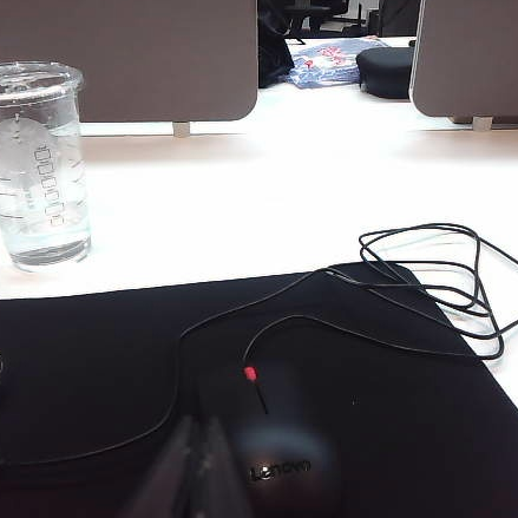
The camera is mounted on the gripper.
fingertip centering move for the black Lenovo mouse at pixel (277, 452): 18 mm to the right and 128 mm down
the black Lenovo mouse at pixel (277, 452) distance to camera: 241 mm
